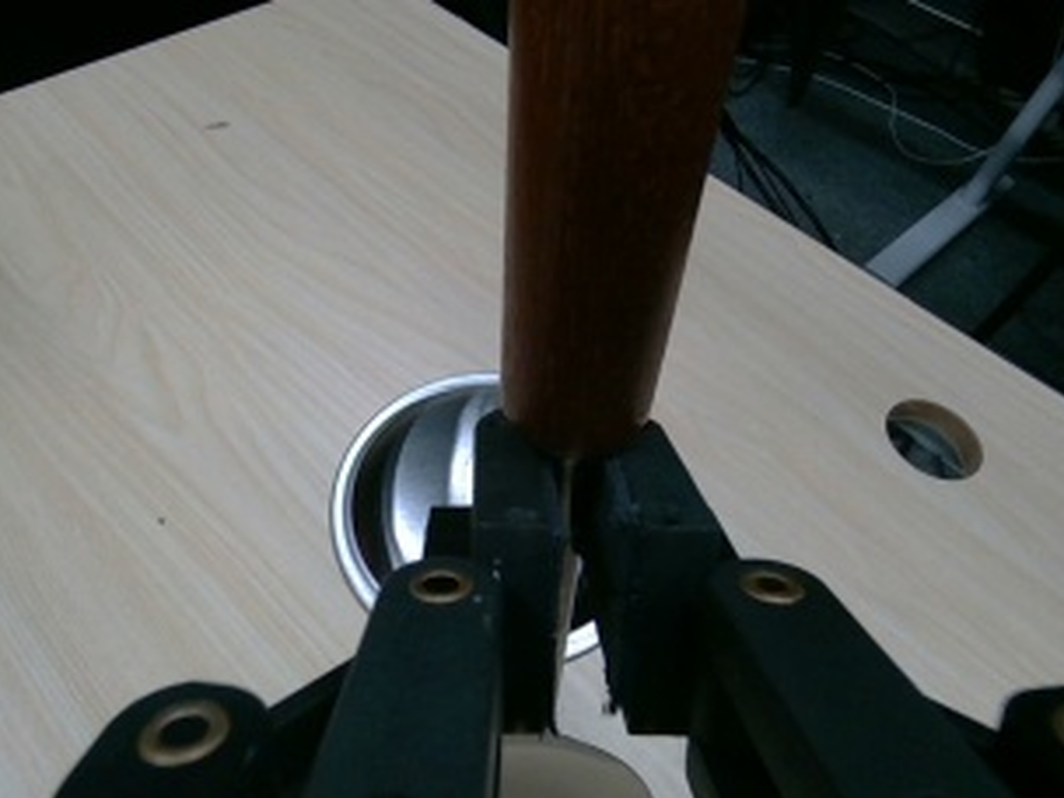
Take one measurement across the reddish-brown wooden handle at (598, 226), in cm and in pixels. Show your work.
Actual size ~ 1.8 cm
Opposite edges: (509, 224), (691, 230)
Apparent size = sqrt((691 - 509)**2 + (230 - 224)**2) = 182 px
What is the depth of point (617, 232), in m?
0.073
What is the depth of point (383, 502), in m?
0.336
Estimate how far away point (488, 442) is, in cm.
9.6
